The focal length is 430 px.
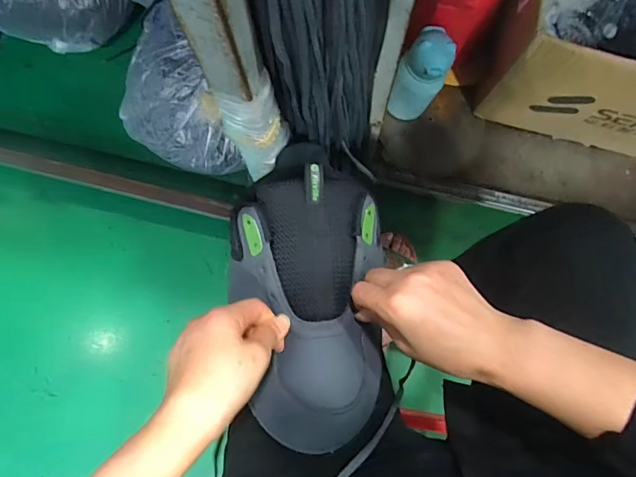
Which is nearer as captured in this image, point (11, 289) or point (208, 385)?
point (208, 385)

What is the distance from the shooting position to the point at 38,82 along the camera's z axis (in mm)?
981

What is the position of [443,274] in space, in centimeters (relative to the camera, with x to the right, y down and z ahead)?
(9.5, 2.7, 32.3)

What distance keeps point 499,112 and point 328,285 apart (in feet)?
1.86

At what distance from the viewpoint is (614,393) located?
25.6 centimetres

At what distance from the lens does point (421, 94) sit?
0.70m

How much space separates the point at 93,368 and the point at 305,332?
2.211 ft

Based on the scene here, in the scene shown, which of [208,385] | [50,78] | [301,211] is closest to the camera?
[208,385]

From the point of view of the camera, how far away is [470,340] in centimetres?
29.8

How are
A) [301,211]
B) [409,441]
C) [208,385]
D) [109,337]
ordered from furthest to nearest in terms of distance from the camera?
1. [109,337]
2. [409,441]
3. [301,211]
4. [208,385]

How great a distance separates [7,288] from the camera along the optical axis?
0.90 metres

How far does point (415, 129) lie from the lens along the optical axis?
2.615 feet

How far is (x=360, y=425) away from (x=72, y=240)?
77.3cm

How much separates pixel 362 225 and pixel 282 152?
0.11 metres

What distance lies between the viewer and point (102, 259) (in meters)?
0.89

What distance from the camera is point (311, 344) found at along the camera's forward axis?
1.181 ft

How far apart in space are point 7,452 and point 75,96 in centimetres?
74.0

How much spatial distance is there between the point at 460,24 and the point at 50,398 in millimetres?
978

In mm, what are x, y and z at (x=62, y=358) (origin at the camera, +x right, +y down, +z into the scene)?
(-497, 234, 853)

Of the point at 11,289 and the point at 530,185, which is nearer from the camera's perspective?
the point at 530,185

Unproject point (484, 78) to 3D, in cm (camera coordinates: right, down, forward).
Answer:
(29.4, -28.1, 75.1)

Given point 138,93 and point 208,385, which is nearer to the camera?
point 208,385

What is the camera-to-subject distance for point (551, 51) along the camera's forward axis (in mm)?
554
